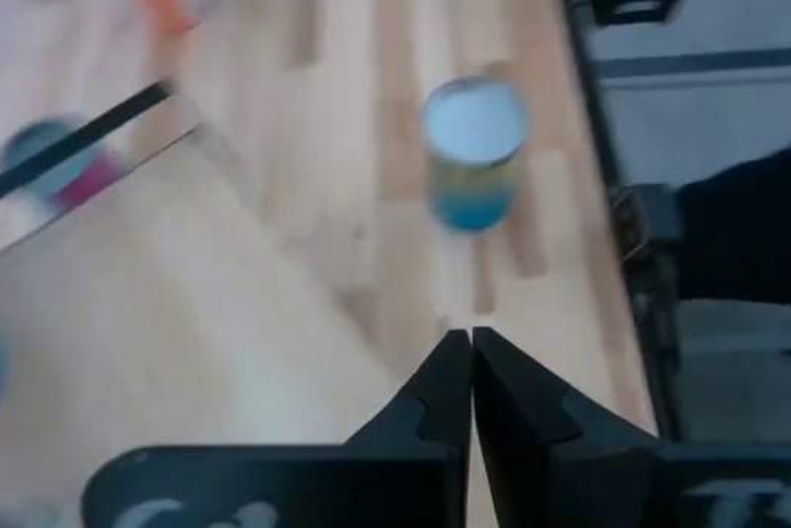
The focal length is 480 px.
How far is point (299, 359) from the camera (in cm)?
20.2
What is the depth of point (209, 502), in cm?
3.7
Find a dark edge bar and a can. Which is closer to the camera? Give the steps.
Dark edge bar: at (658, 367), depth ≈ 34.0 cm
Can: at (476, 122), depth ≈ 30.6 cm
Depths: 30.6 < 34.0
Closer: can
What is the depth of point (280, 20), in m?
0.474
